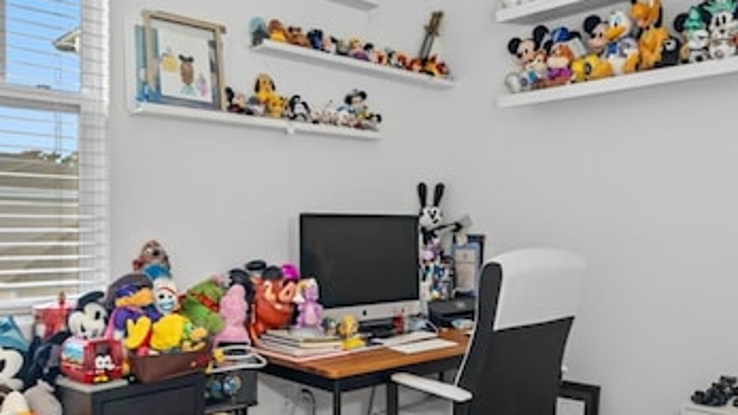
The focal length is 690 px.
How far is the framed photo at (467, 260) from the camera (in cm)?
327.7
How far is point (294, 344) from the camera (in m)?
2.445
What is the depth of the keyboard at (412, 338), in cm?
264.8
